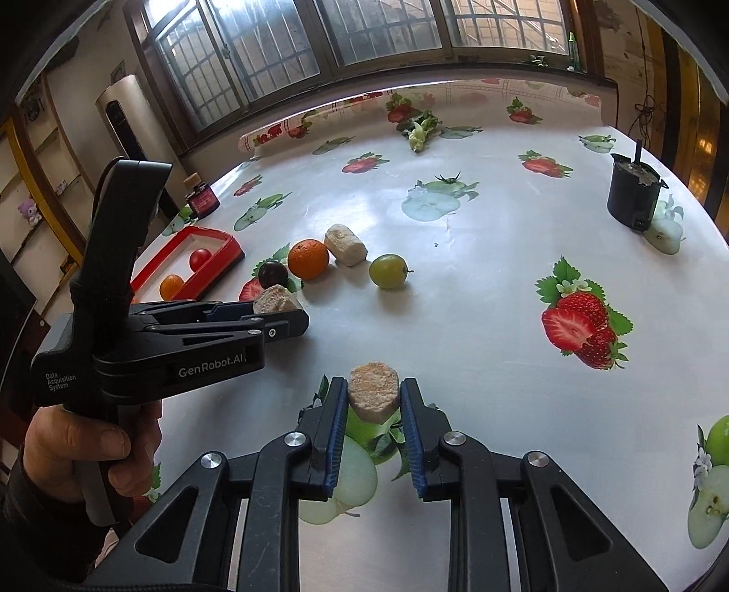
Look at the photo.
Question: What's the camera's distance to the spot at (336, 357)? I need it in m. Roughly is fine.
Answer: 0.19 m

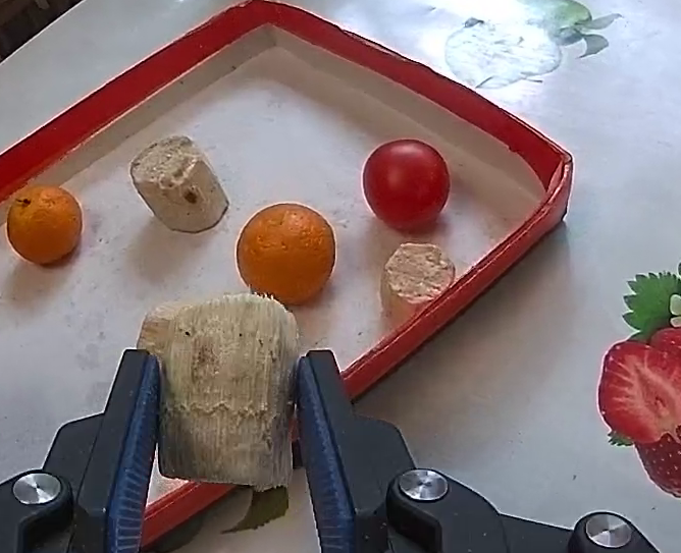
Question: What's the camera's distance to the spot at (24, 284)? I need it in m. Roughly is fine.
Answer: 0.26 m

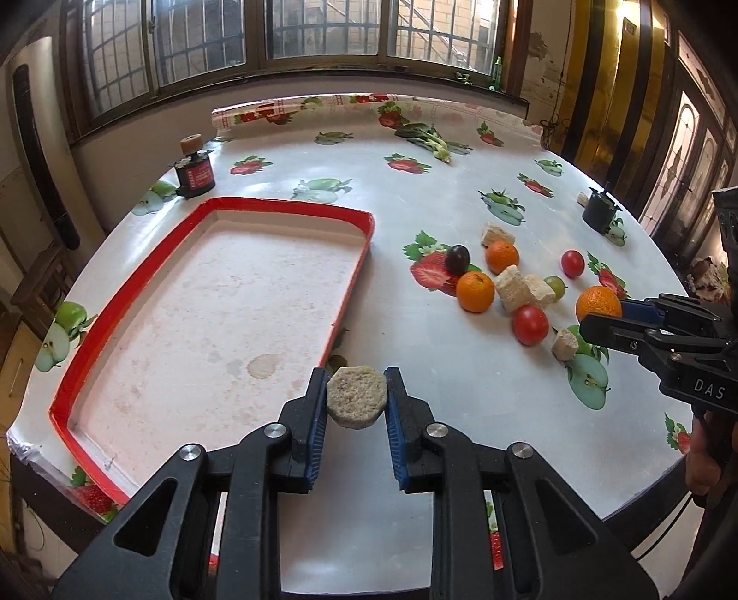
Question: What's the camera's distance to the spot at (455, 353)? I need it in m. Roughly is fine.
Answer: 0.21 m

